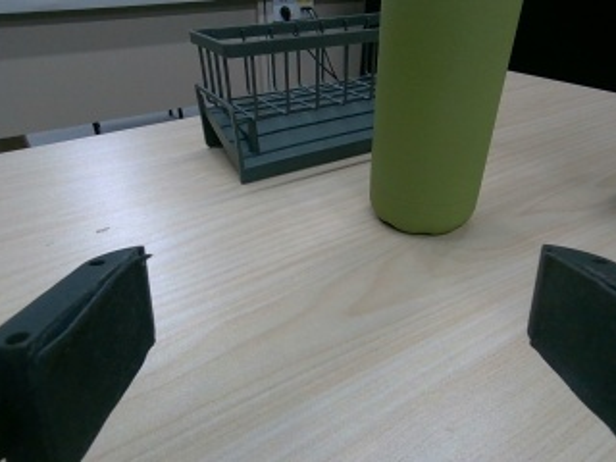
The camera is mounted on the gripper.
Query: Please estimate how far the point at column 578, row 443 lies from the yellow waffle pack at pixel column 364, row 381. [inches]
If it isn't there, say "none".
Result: none
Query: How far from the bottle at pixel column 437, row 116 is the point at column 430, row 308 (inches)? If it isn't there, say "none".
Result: About 4.0 inches
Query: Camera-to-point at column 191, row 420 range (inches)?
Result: About 6.3 inches
